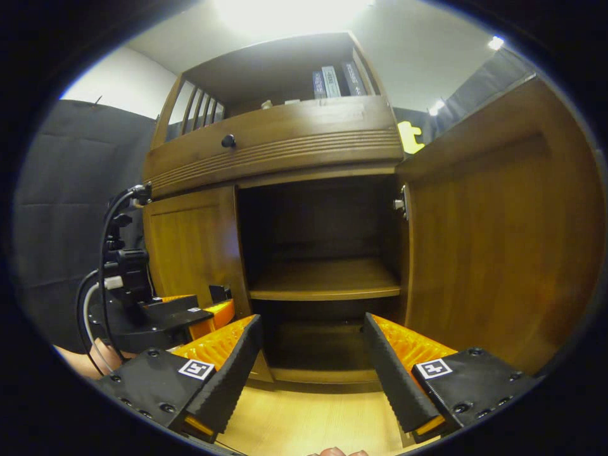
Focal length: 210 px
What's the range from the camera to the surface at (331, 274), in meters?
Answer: Roughly 0.445 m from the viewpoint.
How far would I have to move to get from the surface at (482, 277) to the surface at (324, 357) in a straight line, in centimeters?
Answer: Straight line: 53.9 cm.
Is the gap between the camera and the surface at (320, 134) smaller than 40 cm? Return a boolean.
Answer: true
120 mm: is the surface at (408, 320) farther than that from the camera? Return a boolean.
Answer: true
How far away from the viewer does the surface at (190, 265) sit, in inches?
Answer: 14.0 in from the camera.
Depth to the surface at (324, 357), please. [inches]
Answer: Looks like 18.6 in.
